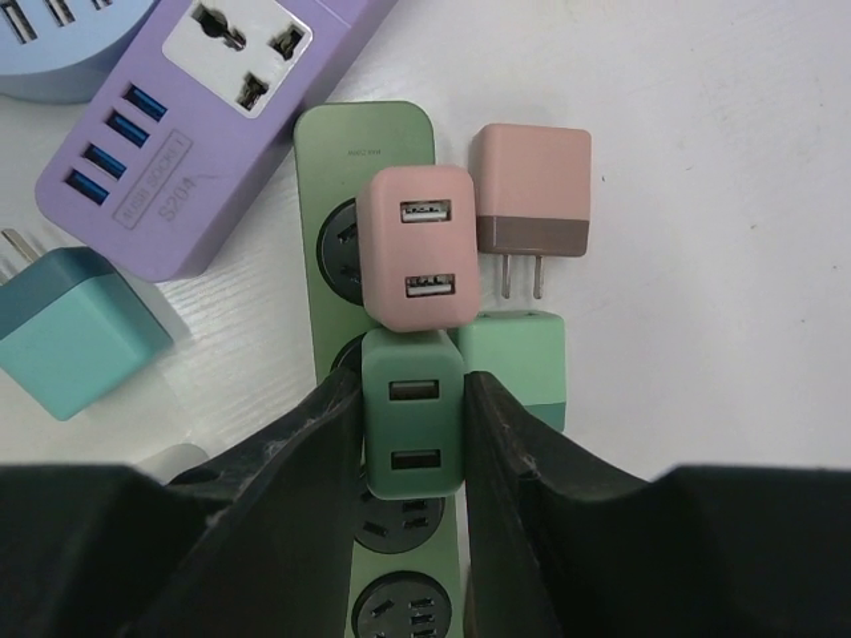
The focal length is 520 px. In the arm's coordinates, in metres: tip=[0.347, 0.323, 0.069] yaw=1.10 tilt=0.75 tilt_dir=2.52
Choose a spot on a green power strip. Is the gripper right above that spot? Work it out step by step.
Green power strip: pixel (347, 142)
Where the gripper would land: (413, 380)
Offset right in the picture ≈ -0.018 m
Offset up in the picture ≈ 0.071 m
Picture right, in the arm's axes = (cos(yaw), sin(yaw)) = (cos(1.10), sin(1.10)) = (0.454, 0.891)
Picture up, in the arm's axes = (-sin(yaw), cos(yaw)) = (-0.891, 0.454)
Move = offset right × picture right + offset up × picture up = -0.018 × (0.454, 0.891) + 0.071 × (-0.891, 0.454) = (-0.071, 0.016) m
Target = tip + move = (0.347, 0.323) + (-0.071, 0.016) = (0.276, 0.339) m
Length of the move = √((-0.071)² + 0.016²) = 0.073 m
Lined up (within 0.02 m)? 0.073 ≥ 0.02, so no
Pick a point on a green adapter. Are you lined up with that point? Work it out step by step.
Green adapter: pixel (415, 368)
Where the gripper would land: (413, 380)
Offset right in the picture ≈ -0.003 m
Offset up in the picture ≈ 0.010 m
Picture right, in the arm's axes = (cos(yaw), sin(yaw)) = (cos(1.10), sin(1.10)) = (0.454, 0.891)
Picture up, in the arm's axes = (-sin(yaw), cos(yaw)) = (-0.891, 0.454)
Move = offset right × picture right + offset up × picture up = -0.003 × (0.454, 0.891) + 0.010 × (-0.891, 0.454) = (-0.010, 0.002) m
Target = tip + move = (0.347, 0.323) + (-0.010, 0.002) = (0.337, 0.325) m
Length of the move = √((-0.010)² + 0.002²) = 0.010 m
Lined up (within 0.02 m)? 0.010 < 0.02, so yes
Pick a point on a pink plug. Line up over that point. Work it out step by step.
Pink plug: pixel (415, 209)
Where the gripper would land: (413, 380)
Offset right in the picture ≈ -0.002 m
Offset up in the picture ≈ 0.047 m
Picture right, in the arm's axes = (cos(yaw), sin(yaw)) = (cos(1.10), sin(1.10)) = (0.454, 0.891)
Picture up, in the arm's axes = (-sin(yaw), cos(yaw)) = (-0.891, 0.454)
Move = offset right × picture right + offset up × picture up = -0.002 × (0.454, 0.891) + 0.047 × (-0.891, 0.454) = (-0.043, 0.020) m
Target = tip + move = (0.347, 0.323) + (-0.043, 0.020) = (0.304, 0.343) m
Length of the move = √((-0.043)² + 0.020²) = 0.047 m
Lined up already (within 0.02 m)? 0.047 ≥ 0.02, so no
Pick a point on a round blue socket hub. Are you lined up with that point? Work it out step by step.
Round blue socket hub: pixel (60, 45)
Where the gripper would land: (413, 380)
Offset right in the picture ≈ -0.102 m
Offset up in the picture ≈ 0.097 m
Picture right, in the arm's axes = (cos(yaw), sin(yaw)) = (cos(1.10), sin(1.10)) = (0.454, 0.891)
Picture up, in the arm's axes = (-sin(yaw), cos(yaw)) = (-0.891, 0.454)
Move = offset right × picture right + offset up × picture up = -0.102 × (0.454, 0.891) + 0.097 × (-0.891, 0.454) = (-0.133, -0.047) m
Target = tip + move = (0.347, 0.323) + (-0.133, -0.047) = (0.214, 0.276) m
Length of the move = √((-0.133)² + (-0.047)²) = 0.141 m
Lined up (within 0.02 m)? 0.141 ≥ 0.02, so no
